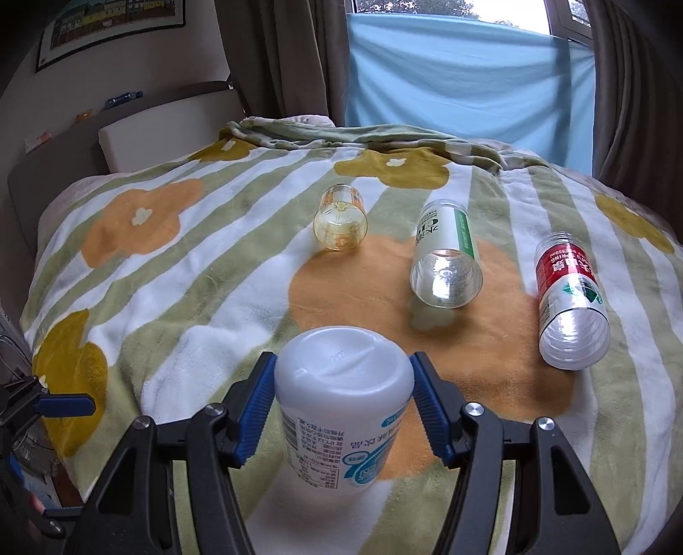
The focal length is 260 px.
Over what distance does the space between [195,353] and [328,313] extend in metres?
0.116

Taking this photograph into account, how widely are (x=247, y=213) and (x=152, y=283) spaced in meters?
0.183

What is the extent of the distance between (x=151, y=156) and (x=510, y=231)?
1009 millimetres

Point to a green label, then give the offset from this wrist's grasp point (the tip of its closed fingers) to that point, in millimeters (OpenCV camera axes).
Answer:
(446, 265), offset (80, -57, 64)

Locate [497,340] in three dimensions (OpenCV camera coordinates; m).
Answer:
(0.119, 0.037, 0.173)

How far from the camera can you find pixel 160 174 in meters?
0.524

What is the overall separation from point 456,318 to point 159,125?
1.047 metres

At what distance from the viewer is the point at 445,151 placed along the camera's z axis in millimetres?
484

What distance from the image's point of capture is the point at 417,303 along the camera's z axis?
21.6cm

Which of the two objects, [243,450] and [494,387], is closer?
[243,450]

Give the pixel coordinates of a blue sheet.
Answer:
(470, 81)

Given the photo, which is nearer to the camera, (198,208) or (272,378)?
(272,378)

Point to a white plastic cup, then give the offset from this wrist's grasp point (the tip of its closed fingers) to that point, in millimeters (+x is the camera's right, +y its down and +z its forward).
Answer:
[342,401], offset (-1, 0, -48)

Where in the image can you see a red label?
[563,264]

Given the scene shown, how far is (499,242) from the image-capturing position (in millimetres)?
273

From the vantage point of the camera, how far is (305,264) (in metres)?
0.271

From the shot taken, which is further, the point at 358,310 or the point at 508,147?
the point at 508,147

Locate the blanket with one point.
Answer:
[171,299]

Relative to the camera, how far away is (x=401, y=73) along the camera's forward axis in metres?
0.751

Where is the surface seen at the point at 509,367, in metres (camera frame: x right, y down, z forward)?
(0.118, 0.054, 0.153)

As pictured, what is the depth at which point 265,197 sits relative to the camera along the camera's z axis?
1.350 feet

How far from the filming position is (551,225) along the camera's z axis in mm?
284
